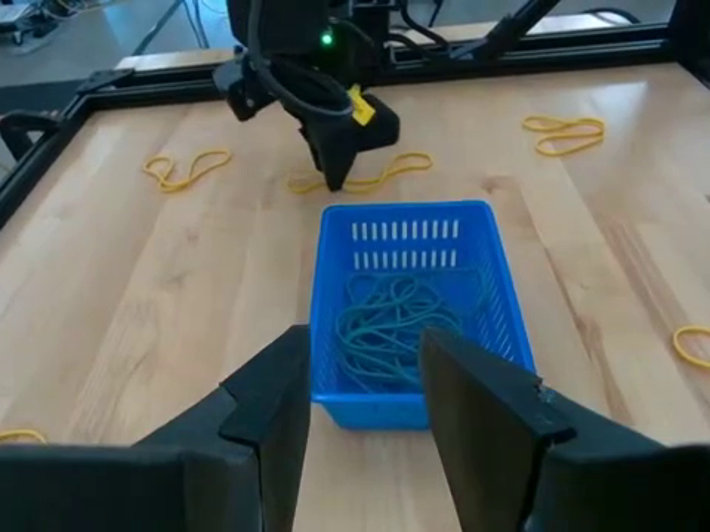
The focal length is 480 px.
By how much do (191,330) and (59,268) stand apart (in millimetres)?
153

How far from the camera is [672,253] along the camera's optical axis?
14.30 inches

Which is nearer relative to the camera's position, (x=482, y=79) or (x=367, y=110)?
(x=367, y=110)

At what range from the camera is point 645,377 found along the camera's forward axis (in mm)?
292

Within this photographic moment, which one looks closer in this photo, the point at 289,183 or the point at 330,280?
the point at 330,280

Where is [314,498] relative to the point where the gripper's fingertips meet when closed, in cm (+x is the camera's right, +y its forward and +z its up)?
(-2.4, 14.0, -10.3)

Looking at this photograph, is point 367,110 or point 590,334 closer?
point 590,334

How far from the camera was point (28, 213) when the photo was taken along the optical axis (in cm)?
45.3

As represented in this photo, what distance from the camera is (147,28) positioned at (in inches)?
131.06

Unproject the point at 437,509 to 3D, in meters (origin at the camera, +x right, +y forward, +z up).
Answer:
(0.041, 0.245, -0.124)

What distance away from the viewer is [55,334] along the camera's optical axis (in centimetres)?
34.0

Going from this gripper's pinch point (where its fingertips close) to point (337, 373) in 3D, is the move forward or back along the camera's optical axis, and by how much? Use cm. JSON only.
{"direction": "forward", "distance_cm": 18.3}

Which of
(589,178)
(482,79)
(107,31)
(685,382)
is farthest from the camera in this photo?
(107,31)

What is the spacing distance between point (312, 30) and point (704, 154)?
1.224 feet

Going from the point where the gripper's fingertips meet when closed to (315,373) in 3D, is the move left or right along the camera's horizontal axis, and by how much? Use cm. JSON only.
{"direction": "left", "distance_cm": 2.3}

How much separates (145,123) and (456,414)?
591mm

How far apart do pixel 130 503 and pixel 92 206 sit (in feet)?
1.61

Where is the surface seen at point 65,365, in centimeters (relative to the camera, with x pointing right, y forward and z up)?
(-20.3, 32.0, -7.0)

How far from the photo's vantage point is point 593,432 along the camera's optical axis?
6.2 centimetres

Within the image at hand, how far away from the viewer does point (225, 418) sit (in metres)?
0.06

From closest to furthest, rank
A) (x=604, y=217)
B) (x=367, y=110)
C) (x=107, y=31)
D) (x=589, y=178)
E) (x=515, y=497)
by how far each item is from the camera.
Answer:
(x=515, y=497) < (x=367, y=110) < (x=604, y=217) < (x=589, y=178) < (x=107, y=31)

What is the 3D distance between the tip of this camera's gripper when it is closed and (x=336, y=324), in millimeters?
194

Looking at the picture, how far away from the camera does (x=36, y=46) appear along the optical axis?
10.730 feet

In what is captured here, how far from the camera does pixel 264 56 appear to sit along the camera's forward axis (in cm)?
30.3

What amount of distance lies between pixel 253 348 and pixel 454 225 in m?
0.16

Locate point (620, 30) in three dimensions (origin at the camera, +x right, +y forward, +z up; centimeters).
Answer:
(32.1, 60.2, 28.6)

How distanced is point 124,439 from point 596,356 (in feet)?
0.96
